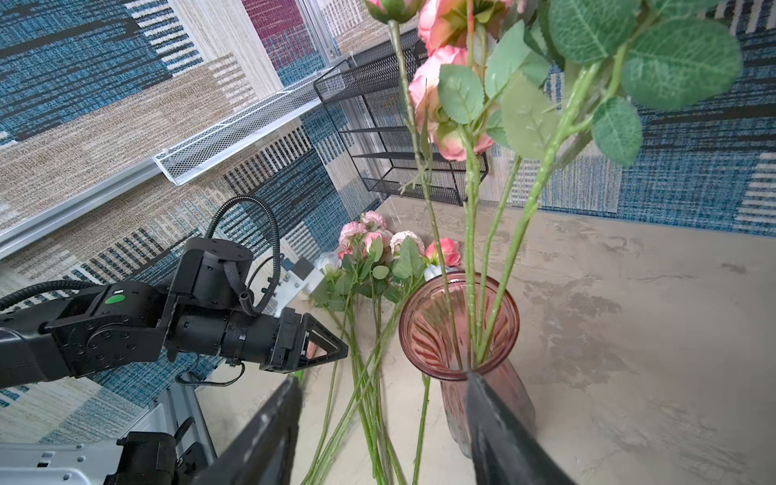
Prompt: Quick one: the standing flowers relative to the gripper fingertips, in metres, axes x right, y down, z forward?
Response: (0.044, -0.145, 0.098)

Prompt: What is the position of the vase expressed in the camera frame? Axes: x right, y down, z forward. Answer in metres.
Response: (0.036, 0.092, 0.244)

